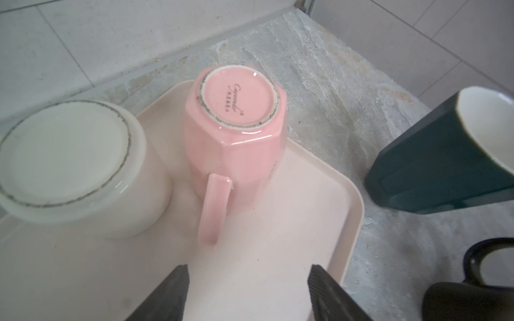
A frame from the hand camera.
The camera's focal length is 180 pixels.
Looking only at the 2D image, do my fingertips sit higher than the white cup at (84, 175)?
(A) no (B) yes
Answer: (A)
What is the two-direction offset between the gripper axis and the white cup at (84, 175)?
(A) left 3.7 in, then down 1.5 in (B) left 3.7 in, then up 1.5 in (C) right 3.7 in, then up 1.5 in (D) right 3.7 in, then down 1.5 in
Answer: (B)
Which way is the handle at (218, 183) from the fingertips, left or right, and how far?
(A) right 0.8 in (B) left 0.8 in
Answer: (B)
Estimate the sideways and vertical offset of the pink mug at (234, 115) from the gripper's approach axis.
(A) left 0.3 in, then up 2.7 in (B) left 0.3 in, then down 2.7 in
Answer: (A)
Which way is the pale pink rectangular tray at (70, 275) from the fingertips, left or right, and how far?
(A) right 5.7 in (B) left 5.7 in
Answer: (B)
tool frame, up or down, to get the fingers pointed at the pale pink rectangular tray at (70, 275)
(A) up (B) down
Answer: (B)
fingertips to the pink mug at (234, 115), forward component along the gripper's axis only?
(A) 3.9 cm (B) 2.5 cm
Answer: (A)
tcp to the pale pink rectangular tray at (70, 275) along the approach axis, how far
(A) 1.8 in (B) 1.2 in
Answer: (B)
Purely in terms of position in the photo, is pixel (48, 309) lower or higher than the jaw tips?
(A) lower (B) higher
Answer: (A)
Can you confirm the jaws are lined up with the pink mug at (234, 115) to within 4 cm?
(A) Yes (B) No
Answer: (B)
